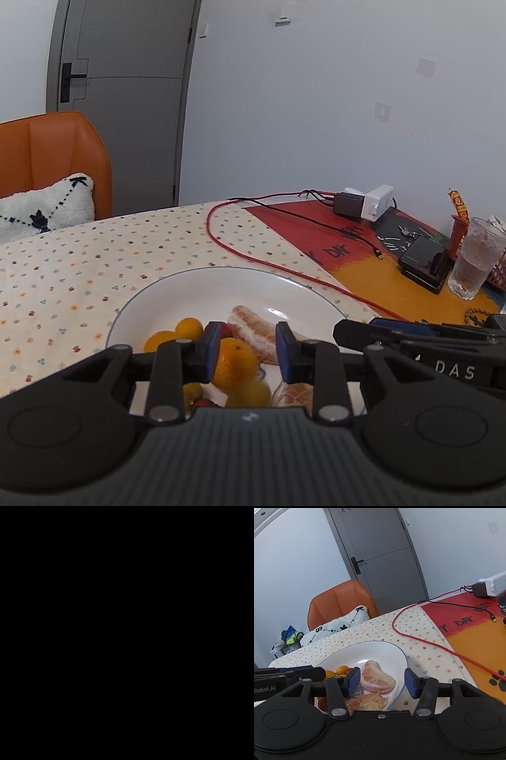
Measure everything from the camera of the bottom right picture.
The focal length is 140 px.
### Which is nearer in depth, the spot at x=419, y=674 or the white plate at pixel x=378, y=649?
spot at x=419, y=674

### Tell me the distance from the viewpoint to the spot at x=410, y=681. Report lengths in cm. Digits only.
10.3

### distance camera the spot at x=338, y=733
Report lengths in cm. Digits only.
4.3

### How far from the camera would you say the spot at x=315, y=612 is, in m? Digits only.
0.912

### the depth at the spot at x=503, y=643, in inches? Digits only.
7.7

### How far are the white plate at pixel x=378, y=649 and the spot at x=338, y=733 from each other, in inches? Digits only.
9.5

